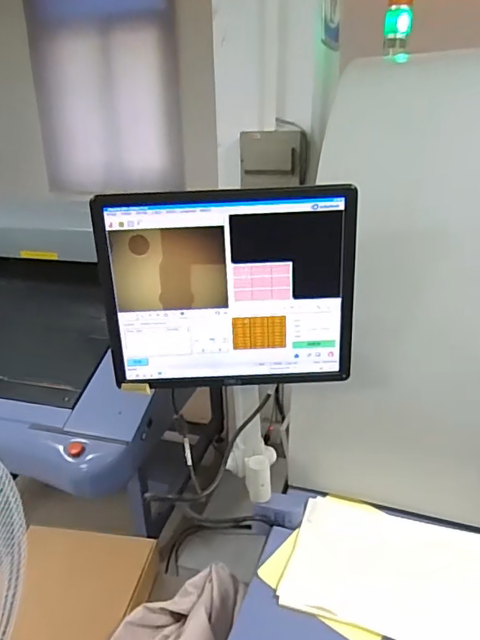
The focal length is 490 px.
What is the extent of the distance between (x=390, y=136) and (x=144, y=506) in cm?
150.9

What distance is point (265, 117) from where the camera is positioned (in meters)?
1.615

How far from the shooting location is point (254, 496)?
897 mm

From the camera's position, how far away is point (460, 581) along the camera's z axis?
2.554 feet

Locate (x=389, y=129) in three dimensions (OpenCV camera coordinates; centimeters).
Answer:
(28.3, -36.1, 93.6)

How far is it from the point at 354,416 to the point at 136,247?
0.503 meters

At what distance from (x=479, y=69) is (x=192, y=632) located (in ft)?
3.717

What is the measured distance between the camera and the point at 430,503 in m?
0.885

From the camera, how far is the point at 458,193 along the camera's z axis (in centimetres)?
84.5

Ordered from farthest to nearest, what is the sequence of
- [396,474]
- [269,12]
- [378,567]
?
[269,12], [396,474], [378,567]

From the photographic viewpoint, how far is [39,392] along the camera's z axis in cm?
153.7

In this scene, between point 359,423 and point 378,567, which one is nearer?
point 378,567

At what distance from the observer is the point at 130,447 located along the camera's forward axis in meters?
1.354

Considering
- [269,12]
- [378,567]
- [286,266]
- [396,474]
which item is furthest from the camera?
[269,12]

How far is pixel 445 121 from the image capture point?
0.898m

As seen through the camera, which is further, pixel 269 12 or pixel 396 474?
pixel 269 12

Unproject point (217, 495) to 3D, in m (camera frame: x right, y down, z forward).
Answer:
(-0.070, 0.543, 1.529)

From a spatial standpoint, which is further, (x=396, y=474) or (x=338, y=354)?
(x=396, y=474)

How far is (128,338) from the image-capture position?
2.493ft

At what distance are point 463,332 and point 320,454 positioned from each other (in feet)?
1.120

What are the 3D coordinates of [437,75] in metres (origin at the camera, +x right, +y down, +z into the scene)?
(0.391, -0.485, 0.977)

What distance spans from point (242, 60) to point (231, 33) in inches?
3.27

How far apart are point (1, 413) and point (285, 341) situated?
1105mm
